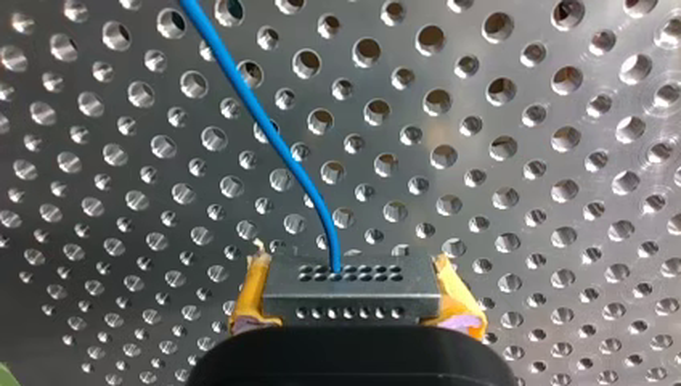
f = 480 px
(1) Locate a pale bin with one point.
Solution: I can't see the pale bin here.
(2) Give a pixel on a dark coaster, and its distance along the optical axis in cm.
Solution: No dark coaster in view, so I can't say.
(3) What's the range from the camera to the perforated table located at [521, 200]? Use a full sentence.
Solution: The range from the camera to the perforated table located at [521, 200] is 17.7 cm.
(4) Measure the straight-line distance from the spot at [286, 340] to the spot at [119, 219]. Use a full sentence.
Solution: The estimated distance from the spot at [119, 219] to the spot at [286, 340] is 14.4 cm.
